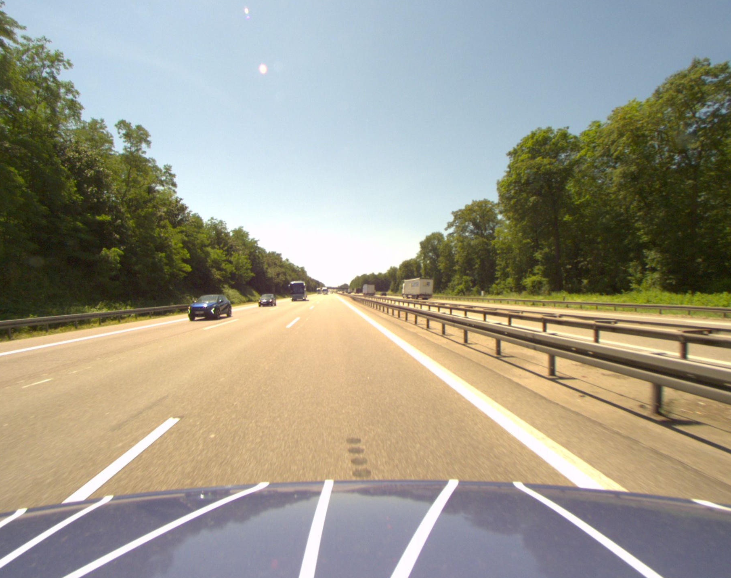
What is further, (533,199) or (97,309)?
(533,199)

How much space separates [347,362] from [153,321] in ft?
64.3

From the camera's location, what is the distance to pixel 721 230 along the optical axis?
45.5 m

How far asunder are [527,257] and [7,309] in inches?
3235

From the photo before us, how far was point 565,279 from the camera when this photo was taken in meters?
66.2

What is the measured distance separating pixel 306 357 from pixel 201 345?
457 centimetres

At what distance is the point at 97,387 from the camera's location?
634cm

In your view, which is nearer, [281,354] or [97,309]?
[281,354]

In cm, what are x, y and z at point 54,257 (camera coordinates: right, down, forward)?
(-2298, -229, 2473)

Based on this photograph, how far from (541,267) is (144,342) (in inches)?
2836

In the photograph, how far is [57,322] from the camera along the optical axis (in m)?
15.9

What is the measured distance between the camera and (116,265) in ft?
88.2

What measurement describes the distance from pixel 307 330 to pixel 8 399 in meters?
10.3

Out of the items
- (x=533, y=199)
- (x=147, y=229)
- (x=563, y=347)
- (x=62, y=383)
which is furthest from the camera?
(x=533, y=199)

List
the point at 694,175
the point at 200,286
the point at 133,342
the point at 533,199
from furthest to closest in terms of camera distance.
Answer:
the point at 533,199 → the point at 200,286 → the point at 694,175 → the point at 133,342

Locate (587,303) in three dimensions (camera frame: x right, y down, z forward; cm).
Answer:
(1917, 137, 3468)

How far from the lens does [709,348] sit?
618cm

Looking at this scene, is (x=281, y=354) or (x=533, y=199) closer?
(x=281, y=354)

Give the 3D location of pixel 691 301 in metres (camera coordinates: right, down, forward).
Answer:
(25.03, 1.05, 31.54)

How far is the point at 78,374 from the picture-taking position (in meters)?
7.48

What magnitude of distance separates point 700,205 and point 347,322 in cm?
4173

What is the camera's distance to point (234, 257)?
2601 inches

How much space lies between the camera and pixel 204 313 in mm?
21212
